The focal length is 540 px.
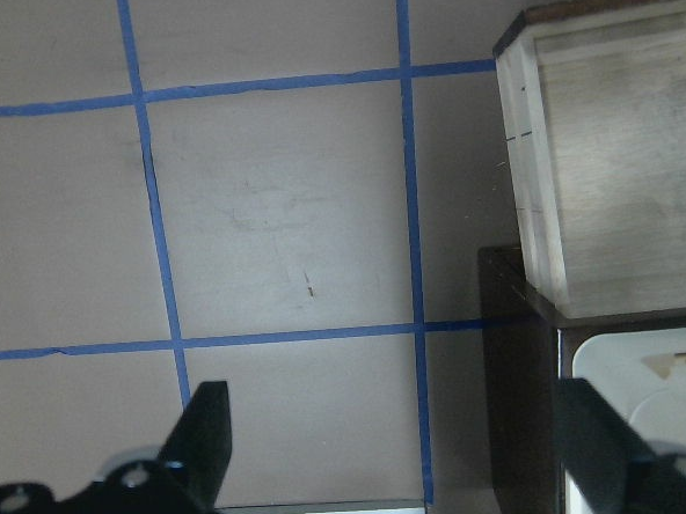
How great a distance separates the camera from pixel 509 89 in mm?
354

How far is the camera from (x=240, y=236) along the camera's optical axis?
51.5 cm

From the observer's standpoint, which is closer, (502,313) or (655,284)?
(655,284)

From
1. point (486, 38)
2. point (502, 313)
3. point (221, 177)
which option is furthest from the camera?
point (221, 177)

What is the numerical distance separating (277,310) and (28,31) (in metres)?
0.335

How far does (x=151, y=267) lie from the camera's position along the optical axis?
0.526 m

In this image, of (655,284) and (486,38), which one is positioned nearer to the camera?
(655,284)

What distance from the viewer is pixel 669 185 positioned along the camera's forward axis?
0.364 m

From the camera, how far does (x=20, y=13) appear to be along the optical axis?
1.571 feet

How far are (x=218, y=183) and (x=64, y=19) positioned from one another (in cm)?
19.4

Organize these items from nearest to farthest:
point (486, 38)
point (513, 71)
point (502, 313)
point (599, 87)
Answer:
point (513, 71) < point (599, 87) < point (502, 313) < point (486, 38)

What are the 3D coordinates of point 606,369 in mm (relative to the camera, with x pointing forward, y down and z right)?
(271, 57, 133)

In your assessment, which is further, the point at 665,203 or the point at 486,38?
the point at 486,38

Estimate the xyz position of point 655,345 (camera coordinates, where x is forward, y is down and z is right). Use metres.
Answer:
(0.277, 0.046, 0.161)

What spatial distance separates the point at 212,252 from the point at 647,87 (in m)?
0.382

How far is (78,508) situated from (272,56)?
0.438 m

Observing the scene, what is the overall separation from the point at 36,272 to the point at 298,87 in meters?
0.312

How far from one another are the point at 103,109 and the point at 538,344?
1.374ft

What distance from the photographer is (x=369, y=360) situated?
0.536 meters

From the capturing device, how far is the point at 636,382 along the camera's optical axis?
0.248m

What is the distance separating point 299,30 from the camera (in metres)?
0.470

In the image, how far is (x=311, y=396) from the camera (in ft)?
1.799

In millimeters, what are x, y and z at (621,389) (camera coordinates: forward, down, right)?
(250, 62, 130)
